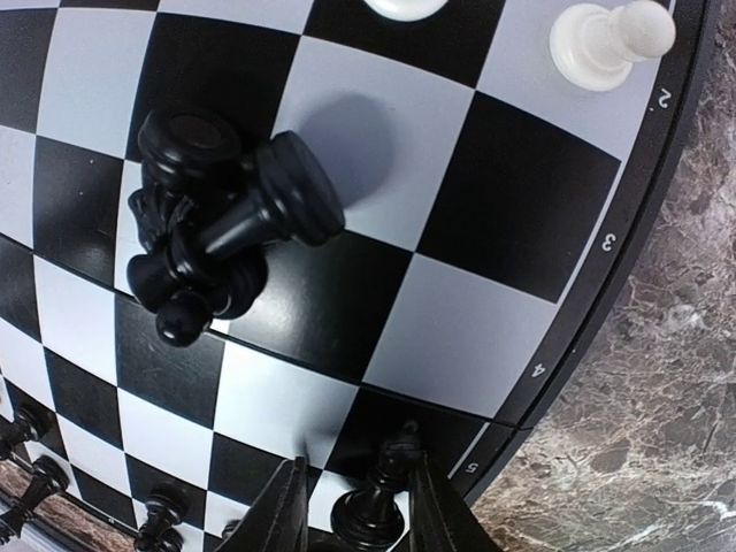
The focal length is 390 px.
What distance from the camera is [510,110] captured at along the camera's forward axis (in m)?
0.061

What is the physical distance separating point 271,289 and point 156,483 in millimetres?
93

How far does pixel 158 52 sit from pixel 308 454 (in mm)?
100

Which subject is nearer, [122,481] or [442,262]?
[442,262]

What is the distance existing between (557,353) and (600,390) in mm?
39

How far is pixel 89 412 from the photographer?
0.339 feet

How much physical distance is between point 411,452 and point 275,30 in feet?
0.304

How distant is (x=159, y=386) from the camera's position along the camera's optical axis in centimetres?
9.3

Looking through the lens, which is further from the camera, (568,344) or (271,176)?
(568,344)

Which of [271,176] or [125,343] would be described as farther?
[125,343]

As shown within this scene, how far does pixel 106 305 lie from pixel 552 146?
0.105 metres

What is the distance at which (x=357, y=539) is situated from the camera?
0.087m

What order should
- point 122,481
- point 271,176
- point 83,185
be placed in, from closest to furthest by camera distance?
point 271,176, point 83,185, point 122,481

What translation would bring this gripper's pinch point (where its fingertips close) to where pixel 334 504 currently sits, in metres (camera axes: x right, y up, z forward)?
(-0.007, -0.011, 0.003)

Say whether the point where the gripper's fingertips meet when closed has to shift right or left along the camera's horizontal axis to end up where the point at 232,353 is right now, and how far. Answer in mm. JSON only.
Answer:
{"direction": "left", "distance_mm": 29}

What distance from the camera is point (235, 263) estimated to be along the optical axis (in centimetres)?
6.9

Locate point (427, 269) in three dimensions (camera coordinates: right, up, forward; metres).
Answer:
(0.013, 0.001, 0.073)

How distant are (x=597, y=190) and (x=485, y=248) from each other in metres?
0.025

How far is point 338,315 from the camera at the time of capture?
7.9 centimetres

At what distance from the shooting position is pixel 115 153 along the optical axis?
71 millimetres

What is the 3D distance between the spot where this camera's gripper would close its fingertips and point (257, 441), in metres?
0.028

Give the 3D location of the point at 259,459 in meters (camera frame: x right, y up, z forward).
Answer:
(-0.027, -0.050, 0.099)

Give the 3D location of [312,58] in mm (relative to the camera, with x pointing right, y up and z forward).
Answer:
(-8, 38, 61)

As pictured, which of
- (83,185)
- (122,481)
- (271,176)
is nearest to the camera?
(271,176)

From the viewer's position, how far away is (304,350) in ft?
0.272

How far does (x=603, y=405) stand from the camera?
0.100m

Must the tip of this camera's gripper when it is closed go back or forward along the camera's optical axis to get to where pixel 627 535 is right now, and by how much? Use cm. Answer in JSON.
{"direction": "forward", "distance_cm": 3.2}
